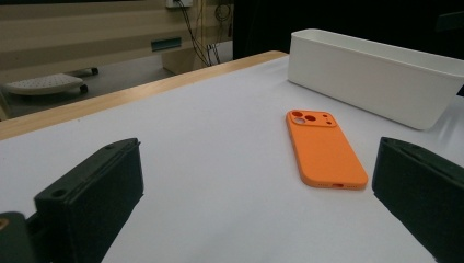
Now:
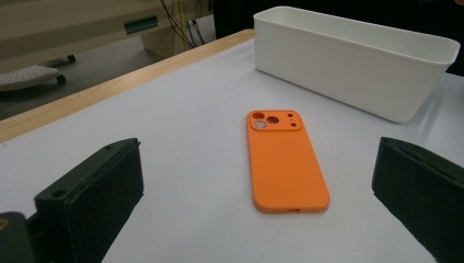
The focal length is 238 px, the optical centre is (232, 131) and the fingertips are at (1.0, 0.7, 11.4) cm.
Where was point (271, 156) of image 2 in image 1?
[313, 144]
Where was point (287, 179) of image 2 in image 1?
[329, 161]
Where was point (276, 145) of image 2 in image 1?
[316, 136]
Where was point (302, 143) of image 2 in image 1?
[338, 136]
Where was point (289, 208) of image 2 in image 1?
[334, 183]
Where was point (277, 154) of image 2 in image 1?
[317, 143]
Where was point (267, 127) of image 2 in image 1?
[306, 123]
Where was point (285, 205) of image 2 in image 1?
[330, 180]
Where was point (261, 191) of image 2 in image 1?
[307, 167]
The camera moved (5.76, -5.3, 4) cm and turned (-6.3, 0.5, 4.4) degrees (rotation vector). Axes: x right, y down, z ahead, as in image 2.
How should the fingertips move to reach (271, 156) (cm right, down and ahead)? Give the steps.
Match in image 1: (313, 144)
Lens distortion: small
Corrected for the turn = (313, 144) rotated by (6.3, -0.5, -4.4) degrees = (311, 112)
Parallax in y = 112 − 156 = -44 px
Pixels from centre = 112 − 131 = -19 px
Depth = (focal length × move down − pixels from centre × move ahead) ÷ parallax = (238 × (-5.3) − (-19) × 4) ÷ (-44) = (-1261.4 − (-76)) ÷ (-44) = -1185.4 ÷ (-44) = 26.9 cm
Right of the camera = (x − centre x) × depth ÷ focal length = (271 − 232) × 26.9 ÷ 238 = 4.4 cm
Down from the camera = (y − centre y) × depth ÷ focal length = (156 − 131) × 26.9 ÷ 238 = 2.8 cm
Offset = (right, down, depth) − fingertips = (4.4, 2.8, 26.9) − (1.0, 0.7, 11.4) = (3.4, 2.1, 15.5) cm
Between the fingers? no
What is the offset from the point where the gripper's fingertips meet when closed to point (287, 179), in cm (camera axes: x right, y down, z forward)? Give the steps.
Match in image 1: (329, 161)
Lens distortion: small
Corrected for the turn = (329, 161) rotated by (6.3, -0.5, -4.4) degrees = (327, 127)
Parallax in y = 127 − 179 = -52 px
Pixels from centre = 127 − 131 = -4 px
Depth = (focal length × move down − pixels from centre × move ahead) ÷ parallax = (238 × (-5.3) − (-4) × 4) ÷ (-52) = (-1261.4 − (-16)) ÷ (-52) = -1245.4 ÷ (-52) = 24.0 cm
Right of the camera = (x − centre x) × depth ÷ focal length = (287 − 232) × 24.0 ÷ 238 = 5.5 cm
Down from the camera = (y − centre y) × depth ÷ focal length = (179 − 131) × 24.0 ÷ 238 = 4.8 cm
Offset = (right, down, depth) − fingertips = (5.5, 4.8, 24.0) − (1.0, 0.7, 11.4) = (4.5, 4.1, 12.6) cm
Between the fingers? no
